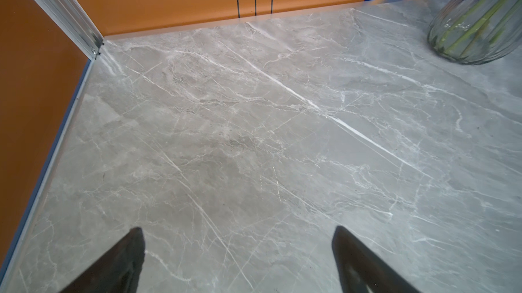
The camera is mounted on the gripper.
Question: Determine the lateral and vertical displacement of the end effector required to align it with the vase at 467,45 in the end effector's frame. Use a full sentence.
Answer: To center the vase at 467,45 on the tool axis, the gripper moves 33.6 cm right and 6.1 cm up.

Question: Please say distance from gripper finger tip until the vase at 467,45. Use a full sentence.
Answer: Distance from the claw tips to the vase at 467,45 is estimated at 42.0 cm.

